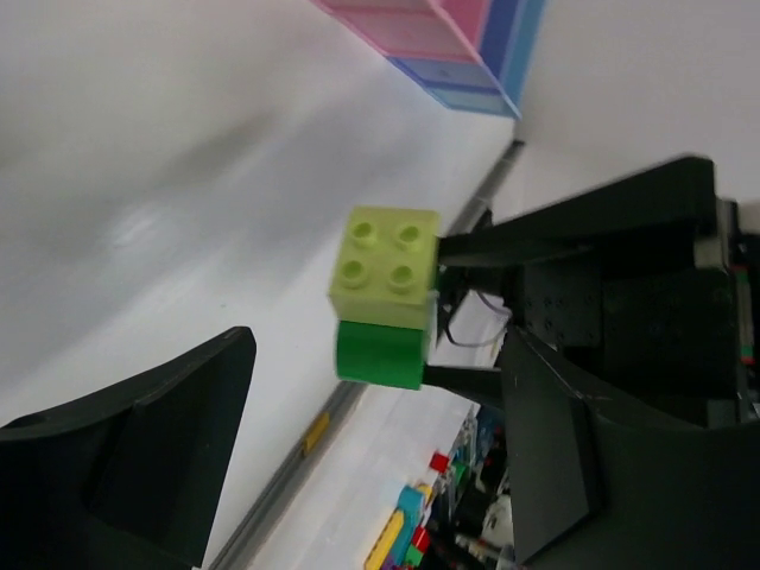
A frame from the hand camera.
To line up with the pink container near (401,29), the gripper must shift right.
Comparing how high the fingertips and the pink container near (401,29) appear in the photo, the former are lower.
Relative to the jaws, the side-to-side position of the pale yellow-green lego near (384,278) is 0.3 in to the right.
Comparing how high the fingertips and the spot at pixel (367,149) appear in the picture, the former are lower.
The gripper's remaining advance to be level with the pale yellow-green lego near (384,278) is 0.7 in.
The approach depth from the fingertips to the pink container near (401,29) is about 8.7 in.
